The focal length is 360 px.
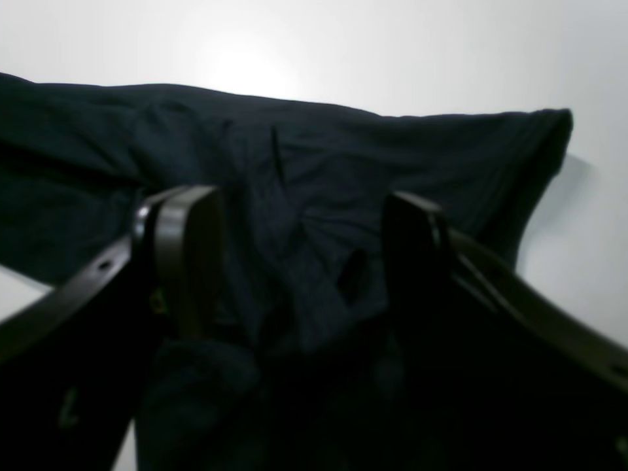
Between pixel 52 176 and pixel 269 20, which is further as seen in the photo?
pixel 269 20

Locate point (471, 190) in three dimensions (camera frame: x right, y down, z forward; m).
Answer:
(0.084, -0.024, 0.196)

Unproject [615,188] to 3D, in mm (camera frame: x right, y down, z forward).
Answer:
(178, -28, 220)

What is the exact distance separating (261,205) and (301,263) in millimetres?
42

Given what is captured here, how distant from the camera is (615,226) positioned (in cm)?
21.1

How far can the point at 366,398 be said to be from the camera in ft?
0.548

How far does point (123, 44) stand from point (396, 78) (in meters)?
0.277

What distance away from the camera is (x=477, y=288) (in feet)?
0.241

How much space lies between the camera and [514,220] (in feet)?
0.635

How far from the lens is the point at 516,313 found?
0.064 m

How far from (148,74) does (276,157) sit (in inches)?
7.87

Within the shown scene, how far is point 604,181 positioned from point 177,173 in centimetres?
25.7

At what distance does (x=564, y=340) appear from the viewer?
57 millimetres

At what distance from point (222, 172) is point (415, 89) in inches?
6.26

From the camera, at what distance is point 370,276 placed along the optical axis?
0.631 ft

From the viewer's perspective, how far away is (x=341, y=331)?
172mm

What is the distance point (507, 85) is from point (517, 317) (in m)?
0.254

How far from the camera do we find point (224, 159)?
21.8 cm

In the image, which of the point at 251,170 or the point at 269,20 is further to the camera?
the point at 269,20

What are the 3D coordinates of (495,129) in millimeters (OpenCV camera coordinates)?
(102, -60, 208)

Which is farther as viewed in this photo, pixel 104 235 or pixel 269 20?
pixel 269 20
